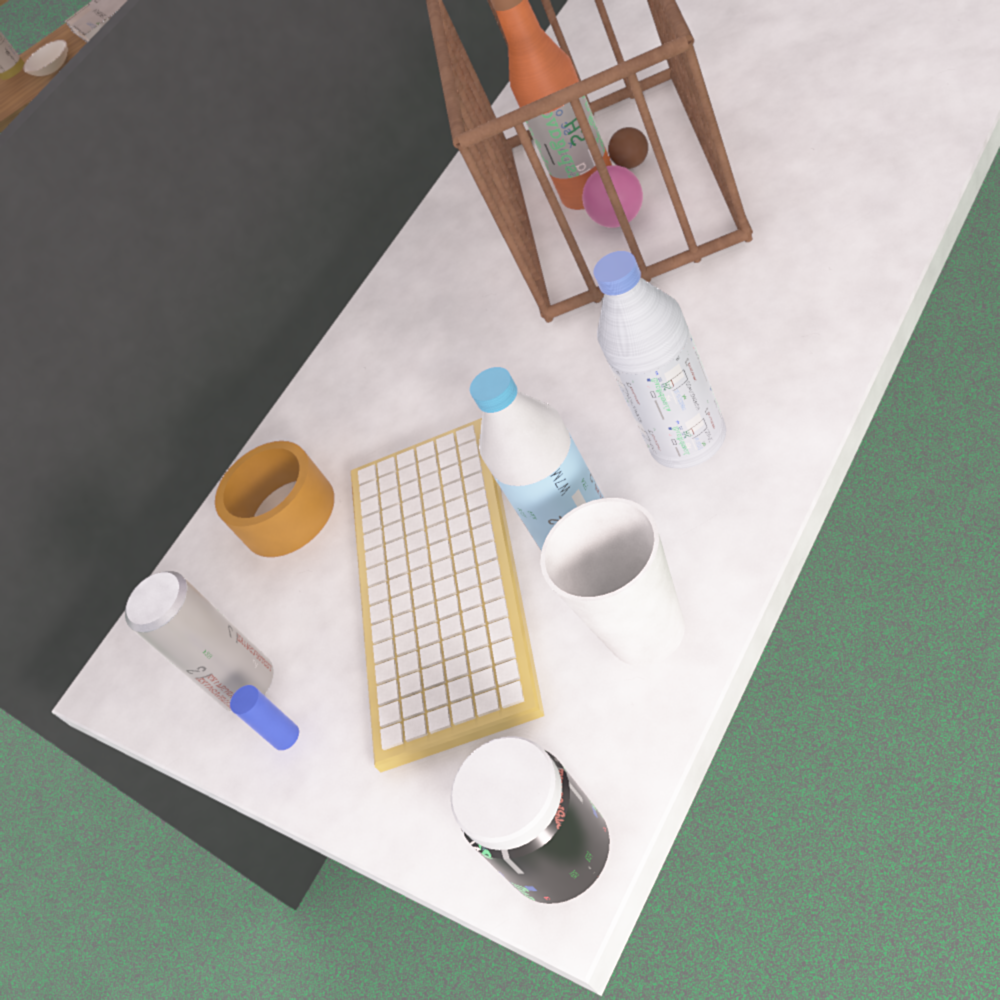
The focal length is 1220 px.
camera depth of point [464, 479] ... 1015 millimeters
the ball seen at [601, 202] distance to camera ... 1124 millimeters
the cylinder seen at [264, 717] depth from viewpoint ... 907 millimeters
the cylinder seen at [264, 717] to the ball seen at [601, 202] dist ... 557 millimeters
